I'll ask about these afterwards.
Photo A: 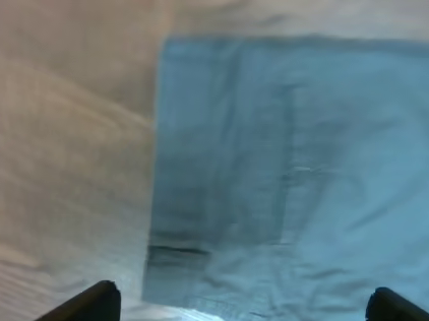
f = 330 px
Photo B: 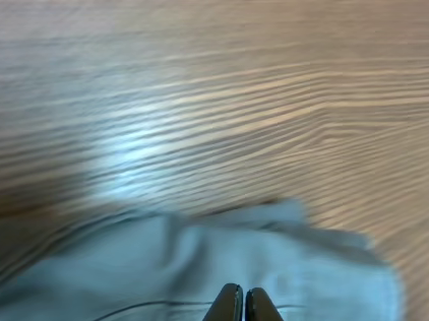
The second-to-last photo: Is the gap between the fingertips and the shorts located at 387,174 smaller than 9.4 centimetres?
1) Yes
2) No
2)
